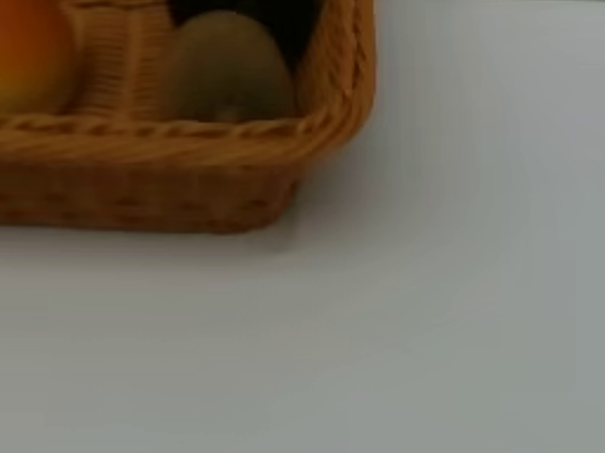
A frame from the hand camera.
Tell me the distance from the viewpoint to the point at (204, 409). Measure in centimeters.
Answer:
45.3cm.
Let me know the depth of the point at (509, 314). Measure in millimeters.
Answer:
485mm.
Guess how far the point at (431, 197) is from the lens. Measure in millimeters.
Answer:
531mm.
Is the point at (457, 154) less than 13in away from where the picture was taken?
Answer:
No.
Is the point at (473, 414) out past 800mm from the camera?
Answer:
No.
